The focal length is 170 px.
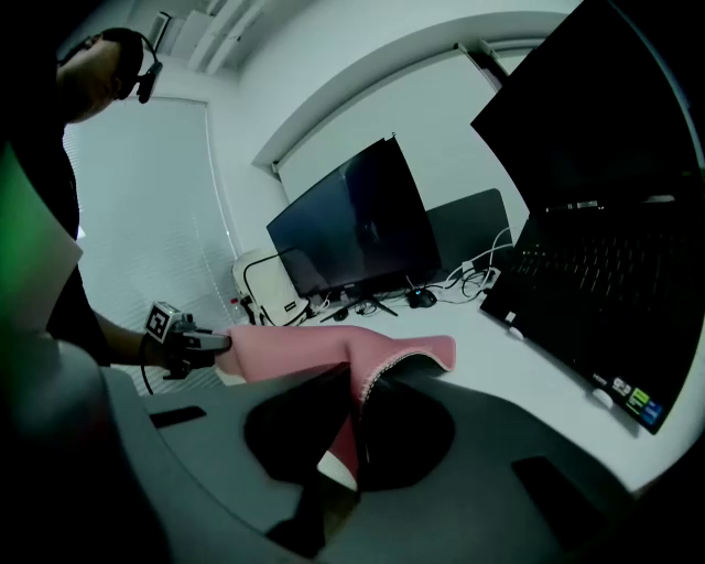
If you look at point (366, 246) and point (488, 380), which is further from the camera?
point (366, 246)

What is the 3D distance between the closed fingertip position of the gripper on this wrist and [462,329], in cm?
29.7

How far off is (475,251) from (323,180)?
0.53 m

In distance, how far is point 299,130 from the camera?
75.6 centimetres

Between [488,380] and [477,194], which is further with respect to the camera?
[477,194]

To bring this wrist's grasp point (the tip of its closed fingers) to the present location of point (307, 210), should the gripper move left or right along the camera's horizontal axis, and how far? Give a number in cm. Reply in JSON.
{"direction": "left", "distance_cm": 15.6}

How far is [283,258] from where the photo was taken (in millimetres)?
704

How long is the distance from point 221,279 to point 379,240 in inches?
30.05

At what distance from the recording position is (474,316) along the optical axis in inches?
12.34

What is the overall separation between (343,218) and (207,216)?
754 mm

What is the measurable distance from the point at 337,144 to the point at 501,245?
0.88m

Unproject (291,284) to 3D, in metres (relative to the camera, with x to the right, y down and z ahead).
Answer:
(-0.290, 0.017, 0.732)

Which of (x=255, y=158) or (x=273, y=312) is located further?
(x=255, y=158)

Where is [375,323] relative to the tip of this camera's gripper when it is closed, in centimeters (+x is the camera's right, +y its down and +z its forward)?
(6.6, 7.2, 37.4)

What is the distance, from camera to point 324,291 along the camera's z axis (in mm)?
664

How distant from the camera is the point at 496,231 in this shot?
410mm

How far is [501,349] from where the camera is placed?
0.20 meters

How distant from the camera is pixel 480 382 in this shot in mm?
176

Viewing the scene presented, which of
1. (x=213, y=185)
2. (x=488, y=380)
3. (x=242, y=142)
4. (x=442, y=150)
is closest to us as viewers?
(x=488, y=380)

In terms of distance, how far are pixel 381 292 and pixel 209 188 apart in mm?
1061

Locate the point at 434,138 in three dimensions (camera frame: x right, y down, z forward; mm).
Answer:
(338, -608, 539)

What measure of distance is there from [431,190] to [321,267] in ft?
1.87

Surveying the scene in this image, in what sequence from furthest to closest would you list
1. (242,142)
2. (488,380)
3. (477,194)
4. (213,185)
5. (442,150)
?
(242,142) → (213,185) → (442,150) → (477,194) → (488,380)

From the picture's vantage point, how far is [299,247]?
0.63 m

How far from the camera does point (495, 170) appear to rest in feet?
1.57

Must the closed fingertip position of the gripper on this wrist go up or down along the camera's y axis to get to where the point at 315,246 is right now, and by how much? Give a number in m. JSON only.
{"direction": "up", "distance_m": 0.180}

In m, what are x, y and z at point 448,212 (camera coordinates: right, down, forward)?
(0.297, -0.219, 0.465)
